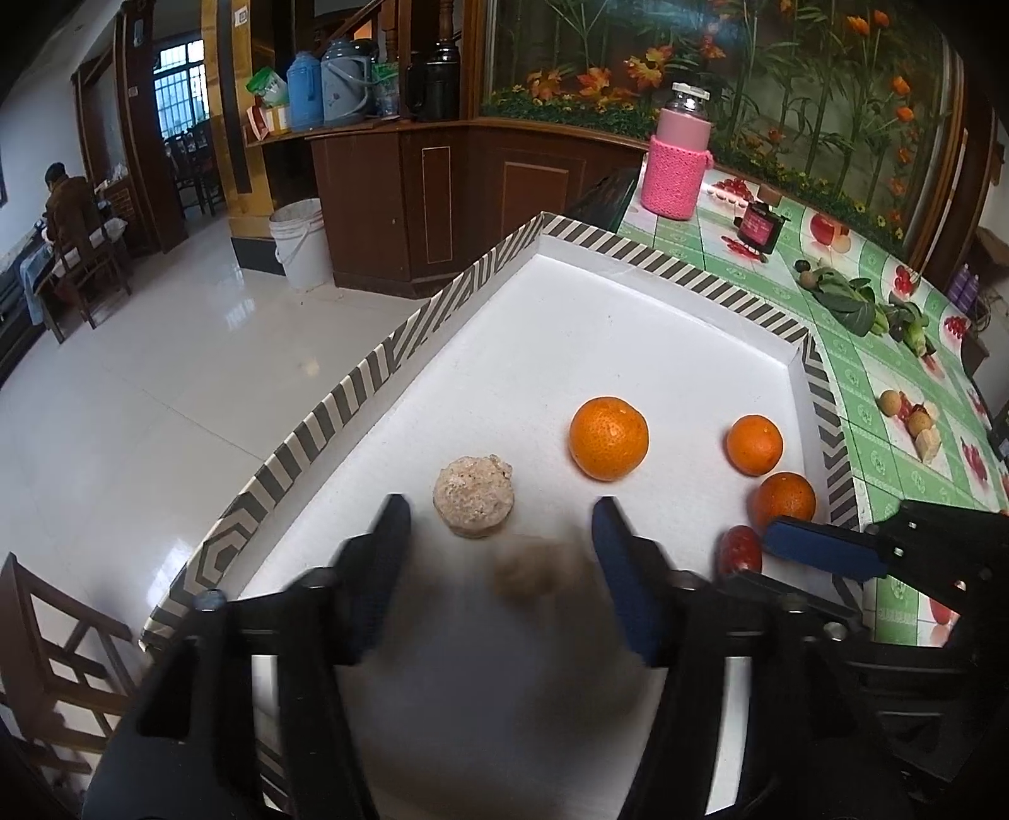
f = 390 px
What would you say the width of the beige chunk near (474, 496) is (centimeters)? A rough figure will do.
3 cm.
